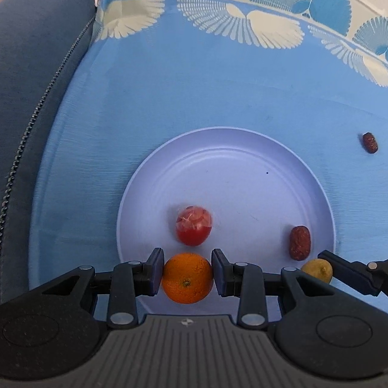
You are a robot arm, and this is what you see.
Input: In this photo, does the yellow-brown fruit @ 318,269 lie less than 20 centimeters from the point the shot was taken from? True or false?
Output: True.
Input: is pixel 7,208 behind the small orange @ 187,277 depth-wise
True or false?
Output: True.
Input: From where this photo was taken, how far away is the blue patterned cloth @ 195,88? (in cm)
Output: 27.3 centimeters.
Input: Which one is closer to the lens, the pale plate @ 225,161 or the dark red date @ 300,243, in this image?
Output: The dark red date.
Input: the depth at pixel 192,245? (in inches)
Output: 7.3 inches.
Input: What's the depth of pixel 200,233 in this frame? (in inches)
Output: 7.1 inches.
